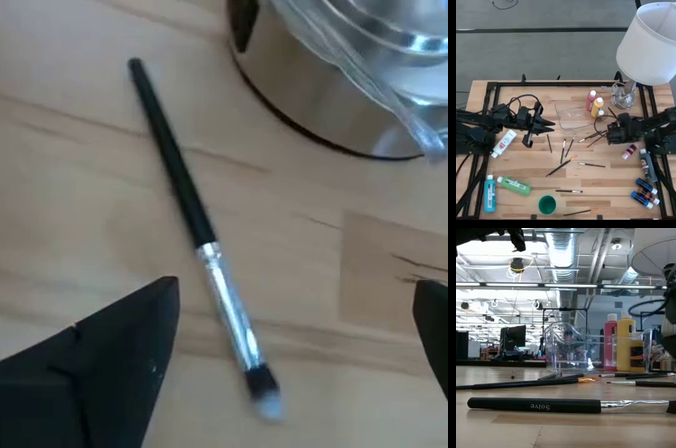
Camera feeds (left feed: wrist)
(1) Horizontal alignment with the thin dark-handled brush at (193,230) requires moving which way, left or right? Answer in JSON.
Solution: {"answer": "left"}
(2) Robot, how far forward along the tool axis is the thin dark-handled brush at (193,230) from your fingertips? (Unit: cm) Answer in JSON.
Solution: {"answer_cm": 2.7}
